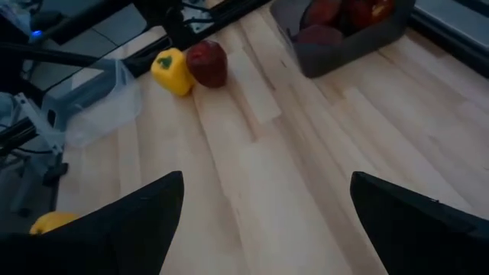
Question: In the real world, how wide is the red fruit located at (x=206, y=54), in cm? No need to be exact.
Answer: Roughly 7cm.

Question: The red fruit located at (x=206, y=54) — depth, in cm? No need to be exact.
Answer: That's 43cm.

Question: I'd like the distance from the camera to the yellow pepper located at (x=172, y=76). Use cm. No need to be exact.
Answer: About 46cm.

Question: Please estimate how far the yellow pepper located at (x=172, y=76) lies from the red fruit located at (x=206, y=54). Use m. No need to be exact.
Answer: Around 0.08m.

